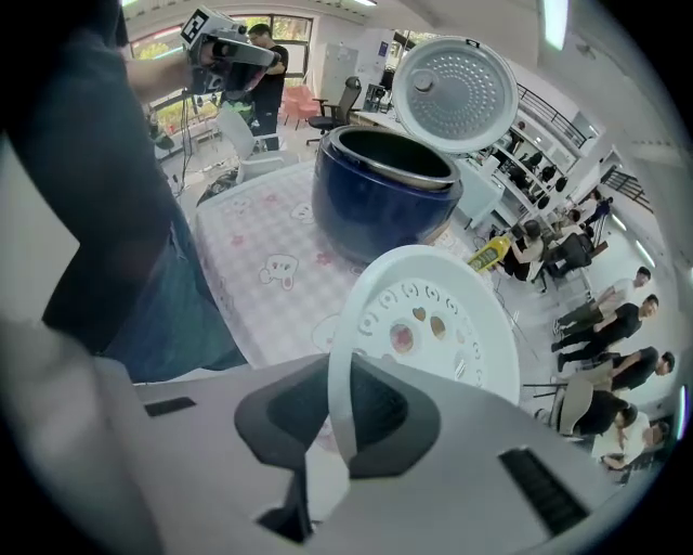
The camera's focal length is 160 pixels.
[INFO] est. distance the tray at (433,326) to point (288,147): 3082 mm
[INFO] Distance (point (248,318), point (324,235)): 256 mm
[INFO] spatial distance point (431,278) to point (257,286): 318 mm
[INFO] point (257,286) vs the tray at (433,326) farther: point (257,286)
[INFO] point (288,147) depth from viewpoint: 2166 mm
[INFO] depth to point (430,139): 282 mm
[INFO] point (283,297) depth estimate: 316 mm
